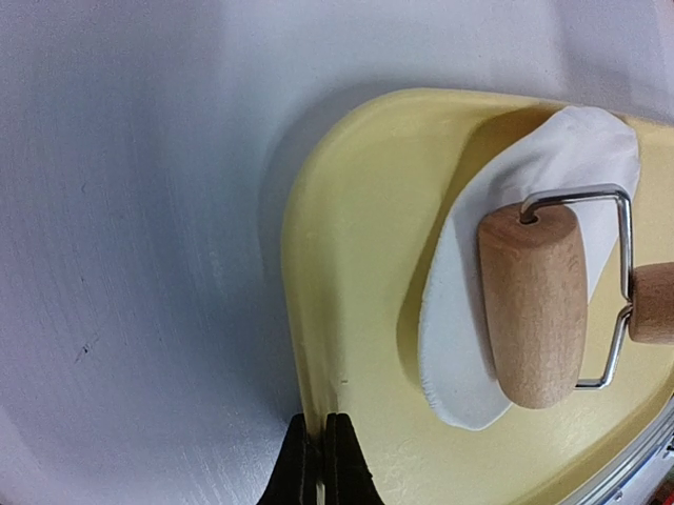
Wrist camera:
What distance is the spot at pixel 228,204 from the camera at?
That's 7.8cm.
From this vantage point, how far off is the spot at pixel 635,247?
Close to 13.1cm.
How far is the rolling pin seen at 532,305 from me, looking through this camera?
About 8.4cm from the camera.
